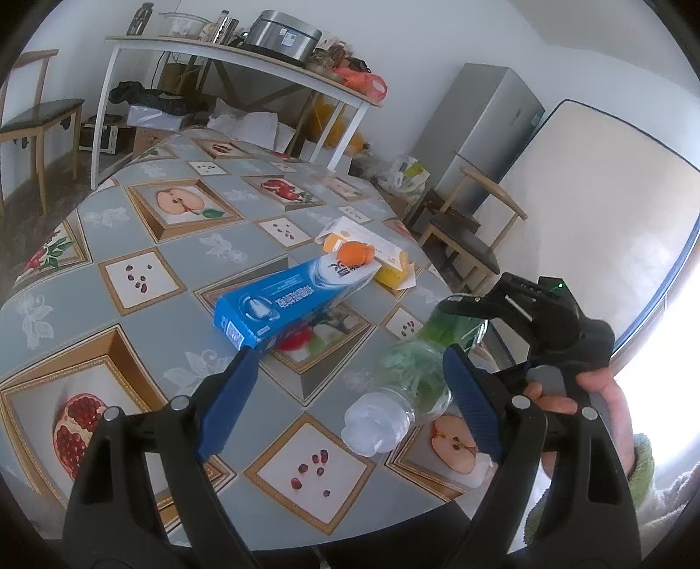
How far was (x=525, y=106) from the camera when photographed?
149.5cm

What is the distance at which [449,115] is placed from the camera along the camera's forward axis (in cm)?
186.1

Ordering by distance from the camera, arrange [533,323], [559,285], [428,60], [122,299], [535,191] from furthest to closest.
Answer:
[428,60], [535,191], [559,285], [533,323], [122,299]

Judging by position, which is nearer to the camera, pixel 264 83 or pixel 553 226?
pixel 553 226

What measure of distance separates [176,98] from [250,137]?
505 millimetres

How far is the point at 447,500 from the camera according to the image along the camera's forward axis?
15.6 cm

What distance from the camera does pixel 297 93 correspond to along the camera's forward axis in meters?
1.570

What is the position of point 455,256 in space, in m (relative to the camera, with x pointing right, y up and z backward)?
(0.730, 0.153, -1.790)

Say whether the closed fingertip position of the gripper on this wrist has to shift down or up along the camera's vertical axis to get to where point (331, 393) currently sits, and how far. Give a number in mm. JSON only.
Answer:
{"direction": "down", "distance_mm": 57}

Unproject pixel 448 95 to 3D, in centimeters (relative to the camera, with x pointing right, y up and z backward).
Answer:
(87.0, 165.1, -189.8)

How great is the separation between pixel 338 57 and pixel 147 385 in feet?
5.067

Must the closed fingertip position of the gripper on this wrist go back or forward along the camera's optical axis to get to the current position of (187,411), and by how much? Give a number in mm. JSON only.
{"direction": "back", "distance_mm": 66}

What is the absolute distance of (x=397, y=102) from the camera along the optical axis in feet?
6.408

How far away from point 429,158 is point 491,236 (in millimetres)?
826

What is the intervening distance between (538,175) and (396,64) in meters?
1.450

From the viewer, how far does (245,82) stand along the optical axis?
1.508 m

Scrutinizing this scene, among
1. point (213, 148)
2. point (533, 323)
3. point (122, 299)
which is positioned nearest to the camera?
point (122, 299)

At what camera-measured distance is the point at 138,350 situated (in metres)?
0.140

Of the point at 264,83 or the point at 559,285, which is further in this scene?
the point at 264,83

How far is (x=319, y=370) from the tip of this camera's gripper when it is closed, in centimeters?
9.7

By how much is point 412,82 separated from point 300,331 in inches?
96.02

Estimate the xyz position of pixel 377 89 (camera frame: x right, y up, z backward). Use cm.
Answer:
(11.4, 84.2, -97.7)

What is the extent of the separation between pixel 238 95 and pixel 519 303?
84.48 inches

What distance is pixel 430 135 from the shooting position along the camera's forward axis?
2071 millimetres

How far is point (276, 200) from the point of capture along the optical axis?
0.416m

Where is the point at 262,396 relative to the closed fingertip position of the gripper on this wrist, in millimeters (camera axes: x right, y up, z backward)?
(-63, -49, -40)

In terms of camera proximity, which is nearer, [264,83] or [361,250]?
[361,250]
